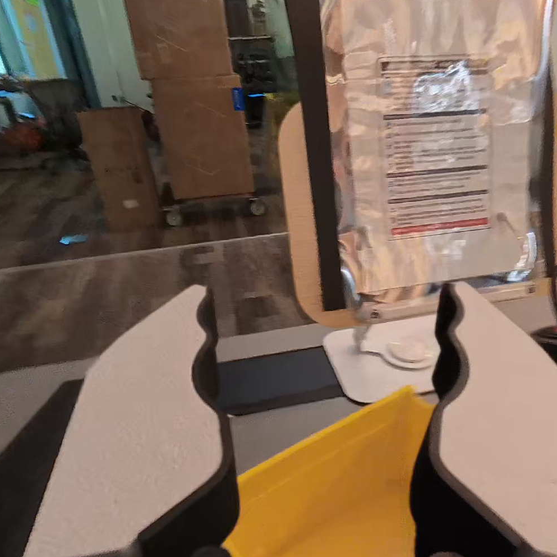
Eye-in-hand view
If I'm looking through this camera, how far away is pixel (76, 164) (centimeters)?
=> 545.1 centimeters.
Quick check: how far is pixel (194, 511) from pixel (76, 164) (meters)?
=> 5.919 meters.
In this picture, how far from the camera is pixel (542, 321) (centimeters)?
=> 66.7 centimeters.
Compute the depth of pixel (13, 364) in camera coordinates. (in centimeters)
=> 199.8 centimeters.
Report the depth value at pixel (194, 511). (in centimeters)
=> 6.6 centimeters.
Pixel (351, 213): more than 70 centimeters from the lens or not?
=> No.
